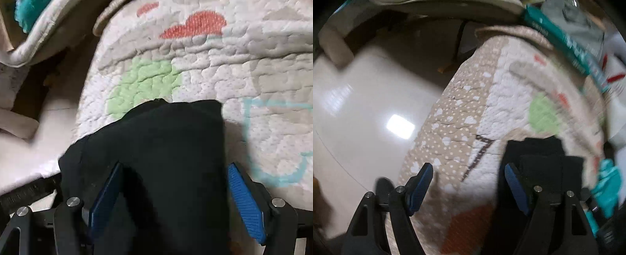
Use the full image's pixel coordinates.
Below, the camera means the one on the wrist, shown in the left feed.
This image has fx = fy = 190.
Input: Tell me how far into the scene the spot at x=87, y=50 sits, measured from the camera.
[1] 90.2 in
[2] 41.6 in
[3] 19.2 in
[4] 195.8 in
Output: 2
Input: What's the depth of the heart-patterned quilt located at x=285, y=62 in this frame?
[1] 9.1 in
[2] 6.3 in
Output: 2
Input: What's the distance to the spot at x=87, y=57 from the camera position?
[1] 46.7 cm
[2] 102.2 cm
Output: 2
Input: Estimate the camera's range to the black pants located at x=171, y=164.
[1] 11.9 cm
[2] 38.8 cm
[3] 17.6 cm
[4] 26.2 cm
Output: 1
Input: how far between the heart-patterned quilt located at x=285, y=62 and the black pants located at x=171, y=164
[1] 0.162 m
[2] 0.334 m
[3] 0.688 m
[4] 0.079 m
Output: 1
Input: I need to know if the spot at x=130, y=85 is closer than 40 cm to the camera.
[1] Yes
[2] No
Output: 1
